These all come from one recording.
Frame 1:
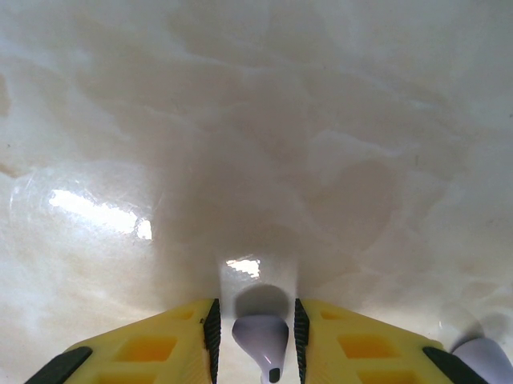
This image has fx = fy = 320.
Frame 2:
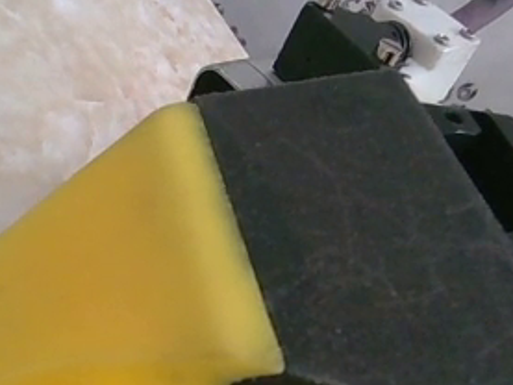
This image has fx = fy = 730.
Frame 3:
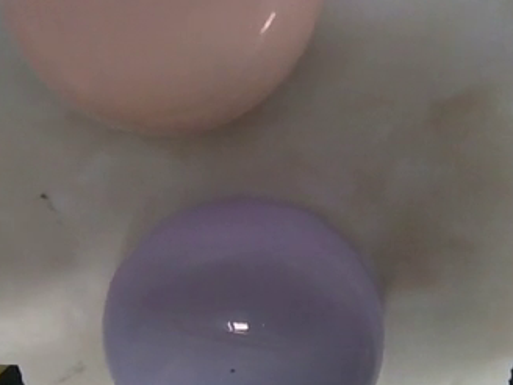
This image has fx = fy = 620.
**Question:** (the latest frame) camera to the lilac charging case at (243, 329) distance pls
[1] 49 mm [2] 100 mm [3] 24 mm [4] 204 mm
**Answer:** 2

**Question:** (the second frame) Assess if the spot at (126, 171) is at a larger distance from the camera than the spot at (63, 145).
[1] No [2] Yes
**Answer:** 1

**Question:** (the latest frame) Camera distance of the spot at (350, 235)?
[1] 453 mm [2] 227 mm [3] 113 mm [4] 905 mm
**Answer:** 3

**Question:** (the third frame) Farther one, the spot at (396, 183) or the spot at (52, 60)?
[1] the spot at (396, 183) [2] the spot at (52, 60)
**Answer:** 1

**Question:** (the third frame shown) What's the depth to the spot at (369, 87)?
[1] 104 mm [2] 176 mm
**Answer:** 1

